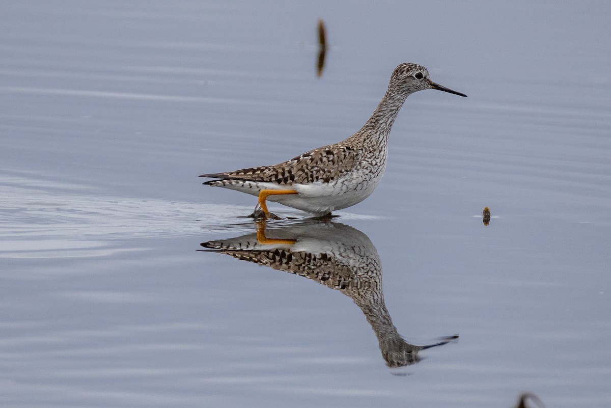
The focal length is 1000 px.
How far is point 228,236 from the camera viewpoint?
1048 cm

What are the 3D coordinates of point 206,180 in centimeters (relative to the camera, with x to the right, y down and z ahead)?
(-130, -31, 1312)

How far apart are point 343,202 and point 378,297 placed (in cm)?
286

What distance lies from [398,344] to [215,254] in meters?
2.67

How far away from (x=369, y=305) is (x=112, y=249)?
109 inches

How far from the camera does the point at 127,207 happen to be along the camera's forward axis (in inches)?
451

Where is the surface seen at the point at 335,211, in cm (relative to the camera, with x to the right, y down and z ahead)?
(37, 9, 1216)

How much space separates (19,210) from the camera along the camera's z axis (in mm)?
11203

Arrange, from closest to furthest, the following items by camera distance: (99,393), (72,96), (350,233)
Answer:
(99,393), (350,233), (72,96)

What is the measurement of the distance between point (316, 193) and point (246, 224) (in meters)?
0.86

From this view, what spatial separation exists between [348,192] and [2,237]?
3.75 m

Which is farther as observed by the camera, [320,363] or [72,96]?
[72,96]

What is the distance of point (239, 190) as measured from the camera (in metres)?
11.5

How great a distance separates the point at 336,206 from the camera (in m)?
11.5

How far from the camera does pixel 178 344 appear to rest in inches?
290

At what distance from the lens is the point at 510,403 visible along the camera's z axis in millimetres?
6680

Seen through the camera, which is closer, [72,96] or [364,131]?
[364,131]

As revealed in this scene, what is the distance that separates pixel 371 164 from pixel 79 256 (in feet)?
12.0

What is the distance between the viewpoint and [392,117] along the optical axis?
12375mm

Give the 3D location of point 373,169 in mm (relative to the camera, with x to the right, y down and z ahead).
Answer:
(777, -396, 11461)

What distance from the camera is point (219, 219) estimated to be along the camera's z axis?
11.3 metres

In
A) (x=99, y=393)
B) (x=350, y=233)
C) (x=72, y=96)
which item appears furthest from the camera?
(x=72, y=96)

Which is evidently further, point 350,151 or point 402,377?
point 350,151
